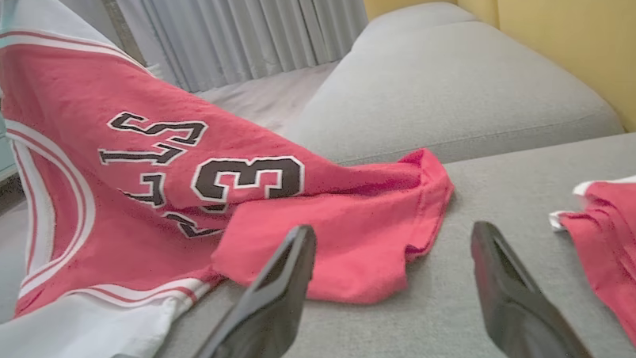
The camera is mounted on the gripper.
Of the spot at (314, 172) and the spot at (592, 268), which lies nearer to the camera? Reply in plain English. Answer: For the spot at (314, 172) versus the spot at (592, 268), closer to the camera is the spot at (592, 268).
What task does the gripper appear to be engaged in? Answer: The gripper appears to be handling or tidying clothing on a sofa.
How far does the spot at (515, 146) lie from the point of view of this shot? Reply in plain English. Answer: The camera is separated from the spot at (515, 146) by 50.6 centimetres.
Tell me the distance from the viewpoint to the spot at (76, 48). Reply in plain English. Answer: In this image, the depth of the spot at (76, 48) is roughly 36.8 centimetres.
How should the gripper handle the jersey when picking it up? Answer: Pinch the fabric firmly and lift gently.
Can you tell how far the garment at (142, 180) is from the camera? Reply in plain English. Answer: The camera sees the garment at (142, 180) at a depth of 33.1 centimetres.
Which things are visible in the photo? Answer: The photo shows a red jersey with black lettering, another piece of red and white fabric, a grey upholstered seat with a grey cushion, a yellow surface, a pale curtain and two dark gripper fingers.
